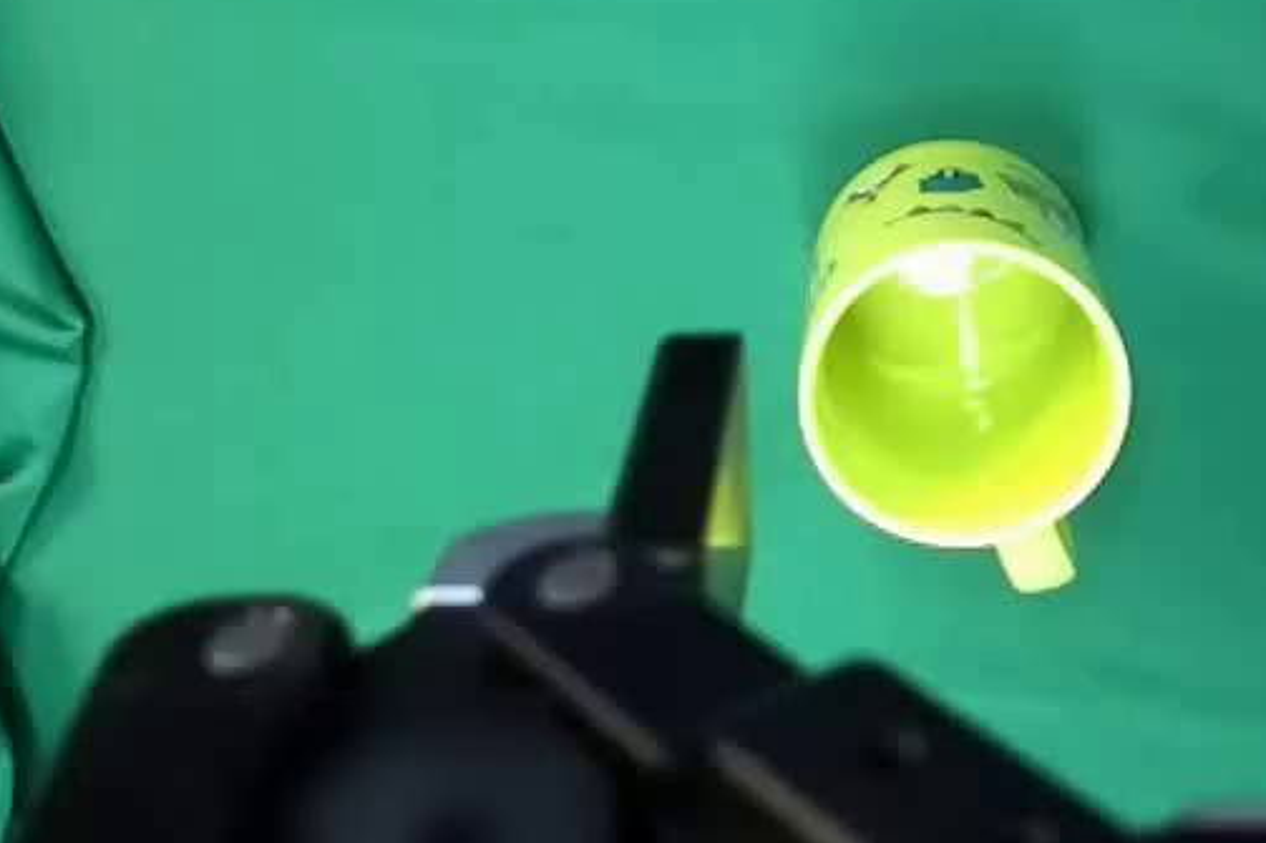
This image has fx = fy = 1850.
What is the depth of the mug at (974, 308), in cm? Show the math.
Physical size ≈ 11.7 cm
Edge pixels: (945, 550), (995, 145)
Size in pixels = √((995 − 945)² + (550 − 145)²) = 408 px
Depth = focal length × physical size ÷ size in pixels = 1850 × 11.7 ÷ 408 = 53.1 cm
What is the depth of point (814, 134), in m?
0.550
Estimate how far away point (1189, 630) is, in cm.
60.6
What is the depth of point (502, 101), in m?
0.546
